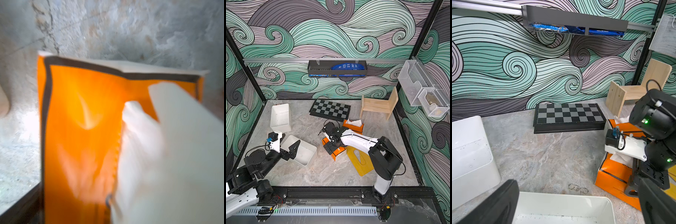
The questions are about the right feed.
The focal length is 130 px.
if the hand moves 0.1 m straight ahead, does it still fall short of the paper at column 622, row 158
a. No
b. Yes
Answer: b
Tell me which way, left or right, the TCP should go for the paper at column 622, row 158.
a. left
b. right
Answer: b
